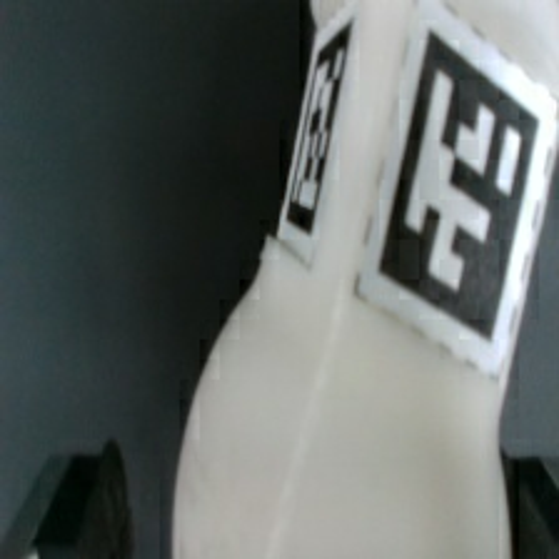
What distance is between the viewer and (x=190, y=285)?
0.328 ft

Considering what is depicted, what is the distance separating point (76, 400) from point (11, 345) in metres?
0.017

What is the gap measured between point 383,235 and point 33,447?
3.92 inches

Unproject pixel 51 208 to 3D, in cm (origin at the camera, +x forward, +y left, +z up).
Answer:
(9.6, 5.6, 0.9)

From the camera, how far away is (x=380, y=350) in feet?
0.169

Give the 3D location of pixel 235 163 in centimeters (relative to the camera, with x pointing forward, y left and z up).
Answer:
(9.6, 1.2, 1.5)

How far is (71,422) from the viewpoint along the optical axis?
0.104m

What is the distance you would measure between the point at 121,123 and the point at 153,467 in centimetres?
5.1

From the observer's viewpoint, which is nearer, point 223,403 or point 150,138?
point 223,403

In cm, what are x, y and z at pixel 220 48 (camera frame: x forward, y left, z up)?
(9.2, 1.5, 3.0)

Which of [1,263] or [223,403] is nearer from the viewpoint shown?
[223,403]

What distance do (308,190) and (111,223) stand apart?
0.058 meters

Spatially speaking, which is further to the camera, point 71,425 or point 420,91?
point 71,425

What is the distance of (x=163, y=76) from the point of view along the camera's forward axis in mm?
93

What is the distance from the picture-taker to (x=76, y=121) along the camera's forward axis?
0.307ft

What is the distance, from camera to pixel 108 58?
0.092m

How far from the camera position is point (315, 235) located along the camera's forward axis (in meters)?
0.055

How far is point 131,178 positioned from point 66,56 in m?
0.021

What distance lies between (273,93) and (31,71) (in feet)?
0.184

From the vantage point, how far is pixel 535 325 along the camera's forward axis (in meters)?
0.106

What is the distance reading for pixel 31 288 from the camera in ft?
0.323
